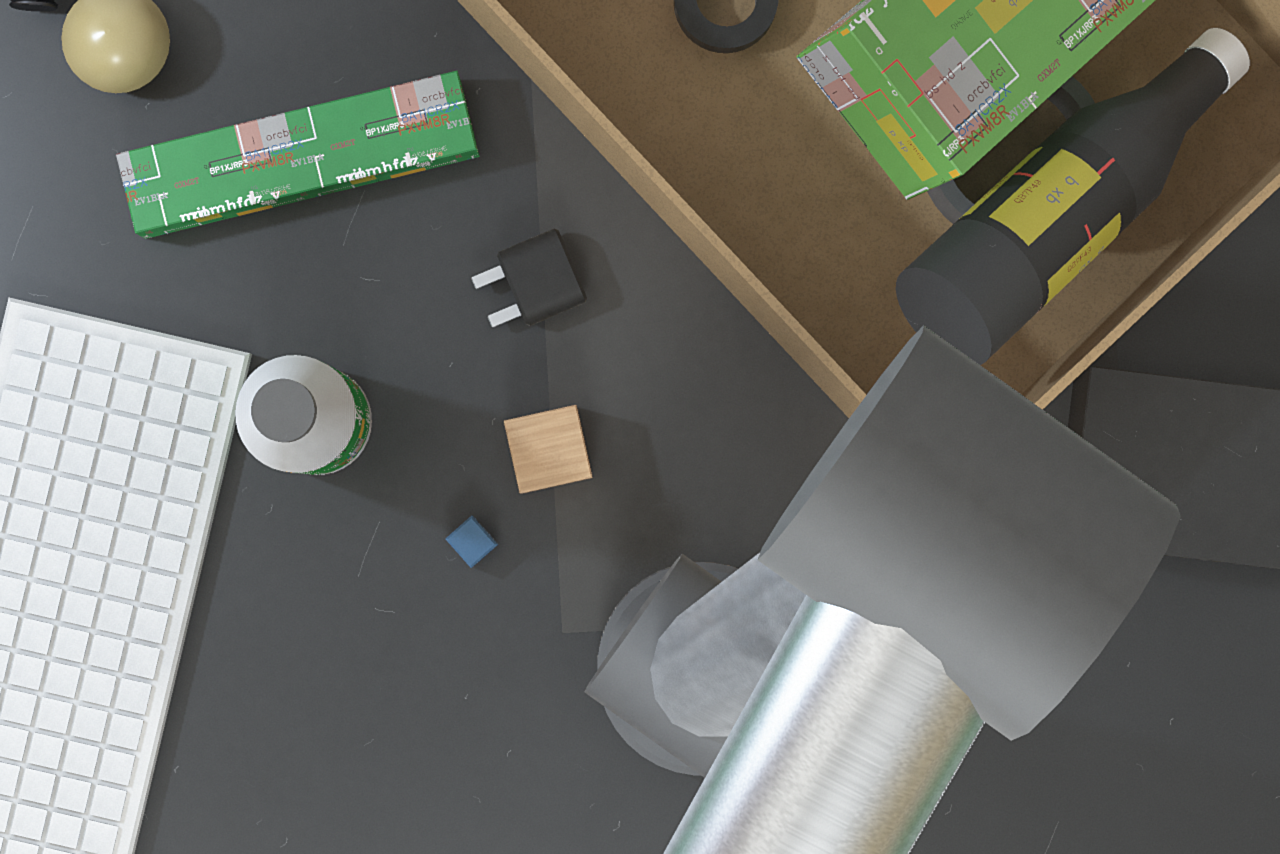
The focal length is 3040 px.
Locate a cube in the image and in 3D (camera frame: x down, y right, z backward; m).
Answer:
(548, 449), at (0.012, -0.047, -1.572)

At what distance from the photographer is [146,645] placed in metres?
1.592

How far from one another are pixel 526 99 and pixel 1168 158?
0.340m

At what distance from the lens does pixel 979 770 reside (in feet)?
5.280

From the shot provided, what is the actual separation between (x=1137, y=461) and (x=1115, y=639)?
109 millimetres

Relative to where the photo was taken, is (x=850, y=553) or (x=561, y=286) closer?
(x=850, y=553)

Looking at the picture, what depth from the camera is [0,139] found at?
1.612 metres

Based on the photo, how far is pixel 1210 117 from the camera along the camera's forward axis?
1616 mm

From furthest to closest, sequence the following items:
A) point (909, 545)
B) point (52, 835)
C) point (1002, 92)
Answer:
point (52, 835) > point (1002, 92) > point (909, 545)

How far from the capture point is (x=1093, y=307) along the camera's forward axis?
1613mm

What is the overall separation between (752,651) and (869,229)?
511 millimetres

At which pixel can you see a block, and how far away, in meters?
(471, 541), 1.590 meters

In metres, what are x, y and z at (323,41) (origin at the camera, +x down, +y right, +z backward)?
(-0.205, -0.168, -1.615)

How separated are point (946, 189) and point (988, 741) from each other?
0.963 ft

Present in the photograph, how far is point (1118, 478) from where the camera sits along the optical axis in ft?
2.860

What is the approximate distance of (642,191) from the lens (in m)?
1.586

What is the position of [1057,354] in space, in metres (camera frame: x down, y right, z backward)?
(-0.038, 0.221, -1.612)

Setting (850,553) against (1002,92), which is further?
(1002,92)

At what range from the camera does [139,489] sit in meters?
1.594
